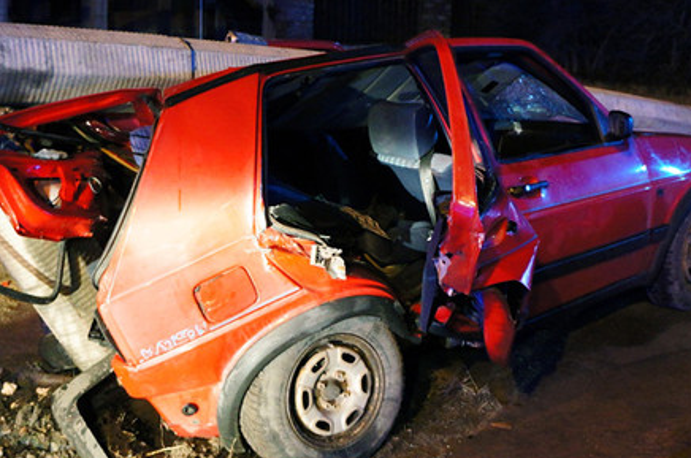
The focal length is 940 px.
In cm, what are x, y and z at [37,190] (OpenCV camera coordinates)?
(-133, -16, 403)

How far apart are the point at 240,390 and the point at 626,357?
8.17ft

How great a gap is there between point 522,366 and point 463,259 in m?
1.29

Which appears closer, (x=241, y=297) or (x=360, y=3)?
(x=241, y=297)

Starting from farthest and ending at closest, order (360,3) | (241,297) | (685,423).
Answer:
(360,3) → (685,423) → (241,297)

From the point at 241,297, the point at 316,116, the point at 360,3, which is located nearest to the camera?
the point at 241,297

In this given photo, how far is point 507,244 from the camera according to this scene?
14.0 feet

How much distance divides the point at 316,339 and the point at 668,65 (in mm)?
18462

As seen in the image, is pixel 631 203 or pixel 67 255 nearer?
pixel 67 255

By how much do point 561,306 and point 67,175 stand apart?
255 cm

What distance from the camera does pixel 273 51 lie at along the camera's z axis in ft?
20.1

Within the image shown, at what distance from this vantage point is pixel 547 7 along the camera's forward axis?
2202 cm

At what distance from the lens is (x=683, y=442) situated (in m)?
4.28

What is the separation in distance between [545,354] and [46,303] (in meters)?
2.71

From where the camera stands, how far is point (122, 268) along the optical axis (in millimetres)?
3739

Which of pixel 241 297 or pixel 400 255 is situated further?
pixel 400 255

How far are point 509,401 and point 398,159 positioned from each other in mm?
1322

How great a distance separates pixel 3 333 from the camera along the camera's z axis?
5.67 metres

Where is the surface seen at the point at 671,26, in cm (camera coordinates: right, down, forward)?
(684, -426, 2029)

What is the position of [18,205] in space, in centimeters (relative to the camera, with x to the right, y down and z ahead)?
(-136, -10, 388)

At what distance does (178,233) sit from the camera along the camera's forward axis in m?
3.73

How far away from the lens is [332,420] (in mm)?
3972

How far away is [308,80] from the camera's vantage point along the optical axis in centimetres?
470
